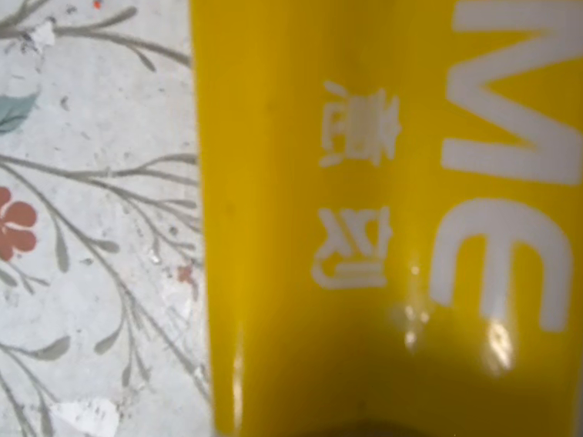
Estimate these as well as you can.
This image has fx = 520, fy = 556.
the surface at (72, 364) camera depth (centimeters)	13.0
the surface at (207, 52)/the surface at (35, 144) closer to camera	surface at (207, 52)
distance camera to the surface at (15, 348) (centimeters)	13.4
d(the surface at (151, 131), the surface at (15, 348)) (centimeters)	5.8
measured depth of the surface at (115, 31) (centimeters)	11.1
